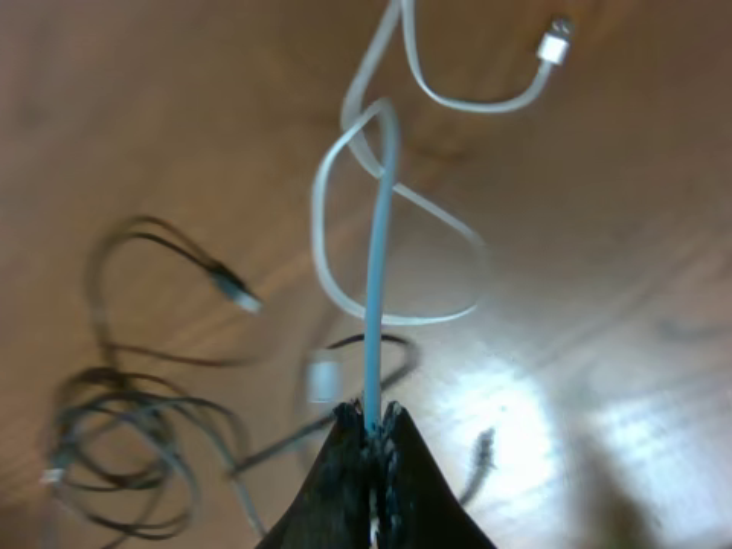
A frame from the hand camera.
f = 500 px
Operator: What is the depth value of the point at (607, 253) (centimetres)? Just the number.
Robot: 34.3
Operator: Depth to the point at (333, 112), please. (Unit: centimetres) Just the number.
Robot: 35.5
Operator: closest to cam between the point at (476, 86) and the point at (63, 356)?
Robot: point at (476, 86)
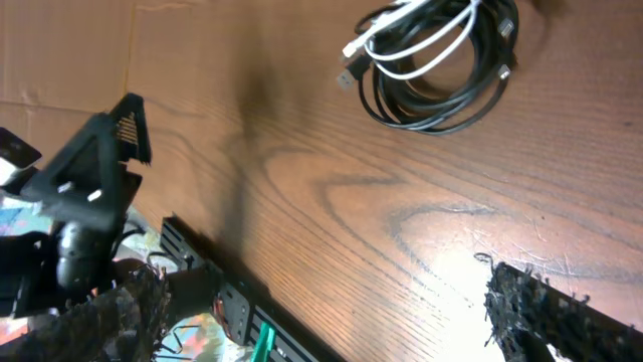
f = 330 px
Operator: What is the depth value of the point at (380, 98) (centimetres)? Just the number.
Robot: 31.2
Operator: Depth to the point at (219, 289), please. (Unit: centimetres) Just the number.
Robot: 45.5
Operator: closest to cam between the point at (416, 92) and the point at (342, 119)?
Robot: point at (416, 92)
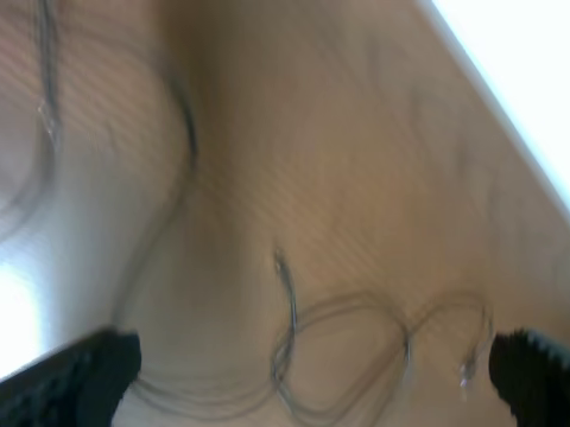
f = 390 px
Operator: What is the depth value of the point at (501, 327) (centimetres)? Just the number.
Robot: 59.1
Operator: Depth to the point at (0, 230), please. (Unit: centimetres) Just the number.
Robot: 29.4
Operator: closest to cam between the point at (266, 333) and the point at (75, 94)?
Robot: point at (75, 94)
